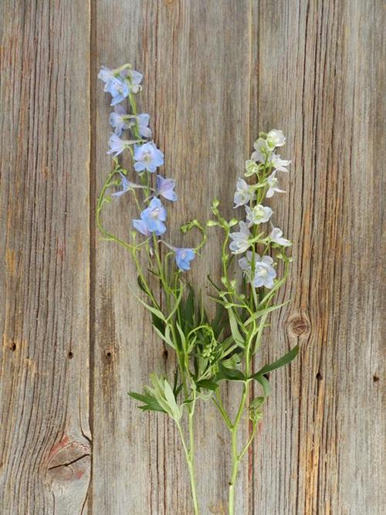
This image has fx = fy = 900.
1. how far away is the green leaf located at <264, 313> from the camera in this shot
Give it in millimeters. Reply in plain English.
In this image, the depth of the green leaf located at <264, 313> is roughly 1015 millimeters.
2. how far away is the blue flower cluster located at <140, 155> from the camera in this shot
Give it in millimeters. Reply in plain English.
In this image, the depth of the blue flower cluster located at <140, 155> is roughly 1027 millimeters.
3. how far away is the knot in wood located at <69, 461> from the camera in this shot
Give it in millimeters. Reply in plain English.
In this image, the depth of the knot in wood located at <69, 461> is roughly 1085 millimeters.
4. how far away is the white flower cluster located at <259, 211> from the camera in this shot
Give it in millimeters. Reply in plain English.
In this image, the depth of the white flower cluster located at <259, 211> is roughly 1028 millimeters.
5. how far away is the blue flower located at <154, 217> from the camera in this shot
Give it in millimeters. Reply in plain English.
In this image, the depth of the blue flower located at <154, 217> is roughly 1028 millimeters.
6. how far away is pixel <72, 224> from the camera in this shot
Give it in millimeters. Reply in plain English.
In this image, the depth of pixel <72, 224> is roughly 1082 millimeters.
